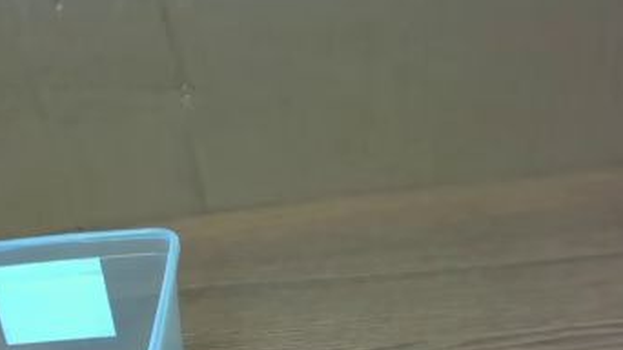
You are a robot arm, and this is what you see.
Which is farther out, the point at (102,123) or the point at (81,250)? The point at (102,123)
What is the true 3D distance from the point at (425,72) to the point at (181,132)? 244mm
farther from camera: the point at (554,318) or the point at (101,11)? The point at (101,11)
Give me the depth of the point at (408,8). 569mm
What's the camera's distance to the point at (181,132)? 602mm
